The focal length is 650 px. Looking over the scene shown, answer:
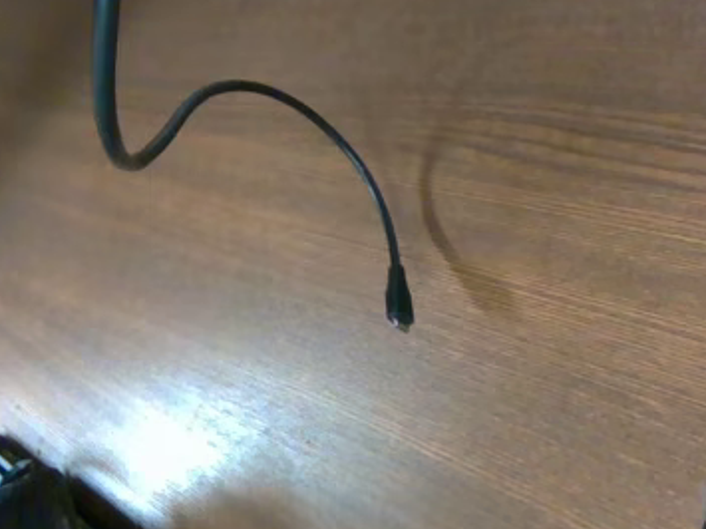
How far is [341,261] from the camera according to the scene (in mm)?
427

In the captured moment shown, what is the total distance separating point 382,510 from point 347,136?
0.802ft

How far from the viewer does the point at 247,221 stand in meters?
0.489

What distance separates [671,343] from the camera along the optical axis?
296 mm

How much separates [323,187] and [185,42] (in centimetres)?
24.1

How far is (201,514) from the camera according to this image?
451 mm

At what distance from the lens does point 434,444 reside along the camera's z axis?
358 millimetres

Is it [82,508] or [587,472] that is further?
[82,508]

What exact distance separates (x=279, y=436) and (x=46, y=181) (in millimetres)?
418

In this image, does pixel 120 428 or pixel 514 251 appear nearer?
pixel 514 251

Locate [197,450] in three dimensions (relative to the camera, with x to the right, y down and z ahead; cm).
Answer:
(-11.0, 13.3, 46.7)

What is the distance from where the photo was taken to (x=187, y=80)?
57.6 centimetres

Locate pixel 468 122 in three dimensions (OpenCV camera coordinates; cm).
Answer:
(7.1, -8.7, 39.3)

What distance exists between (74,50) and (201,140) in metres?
0.273

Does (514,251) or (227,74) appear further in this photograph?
(227,74)

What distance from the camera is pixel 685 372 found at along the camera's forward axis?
0.290m

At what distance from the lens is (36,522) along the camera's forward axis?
88mm

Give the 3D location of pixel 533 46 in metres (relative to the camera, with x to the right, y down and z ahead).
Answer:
(0.108, -0.129, 0.378)

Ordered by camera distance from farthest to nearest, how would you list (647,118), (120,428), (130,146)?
(130,146) → (120,428) → (647,118)

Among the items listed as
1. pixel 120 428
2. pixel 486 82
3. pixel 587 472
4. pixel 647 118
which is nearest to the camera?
pixel 587 472

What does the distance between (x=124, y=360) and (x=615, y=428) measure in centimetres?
39.1

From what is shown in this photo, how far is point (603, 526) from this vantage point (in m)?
0.296

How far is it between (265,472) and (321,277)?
0.133m
